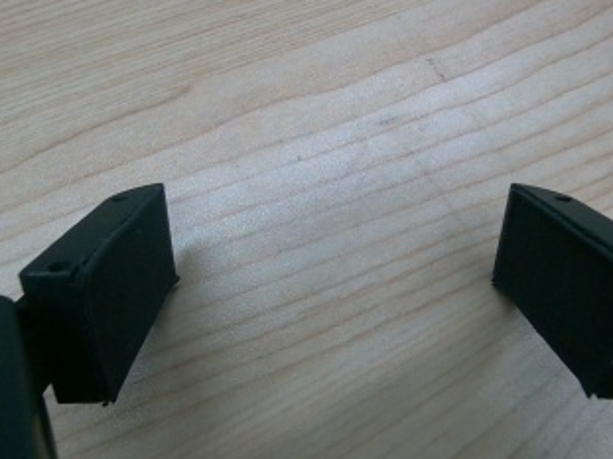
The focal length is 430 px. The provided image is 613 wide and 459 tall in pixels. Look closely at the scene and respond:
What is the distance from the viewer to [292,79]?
12.5 centimetres

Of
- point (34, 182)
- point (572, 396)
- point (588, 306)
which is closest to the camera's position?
point (588, 306)

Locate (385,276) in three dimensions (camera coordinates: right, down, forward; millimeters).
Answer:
(19, 11, 101)

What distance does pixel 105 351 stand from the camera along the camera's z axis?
0.07m

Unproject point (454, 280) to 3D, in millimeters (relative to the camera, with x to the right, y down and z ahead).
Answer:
(35, 12, 101)

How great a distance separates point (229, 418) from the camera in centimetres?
8.8

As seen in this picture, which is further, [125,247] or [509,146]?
[509,146]

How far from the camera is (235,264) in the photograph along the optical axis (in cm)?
10.2

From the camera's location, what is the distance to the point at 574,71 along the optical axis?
12.8cm

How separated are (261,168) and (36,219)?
57 millimetres

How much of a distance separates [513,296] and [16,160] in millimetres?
128

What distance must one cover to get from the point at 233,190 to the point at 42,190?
1.93 inches

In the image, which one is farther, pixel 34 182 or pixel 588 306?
pixel 34 182

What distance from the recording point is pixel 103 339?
6.5 cm

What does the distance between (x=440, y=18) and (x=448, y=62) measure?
19 mm

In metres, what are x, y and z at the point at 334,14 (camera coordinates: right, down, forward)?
(0.009, -0.069, 0.137)

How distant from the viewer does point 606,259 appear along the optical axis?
0.07 meters

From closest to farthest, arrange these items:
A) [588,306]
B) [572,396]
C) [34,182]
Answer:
[588,306], [572,396], [34,182]

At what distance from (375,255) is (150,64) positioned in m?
0.09

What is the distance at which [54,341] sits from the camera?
6.3 cm

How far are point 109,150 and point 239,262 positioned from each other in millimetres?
49

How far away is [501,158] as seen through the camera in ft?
0.38

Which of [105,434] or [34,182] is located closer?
[105,434]
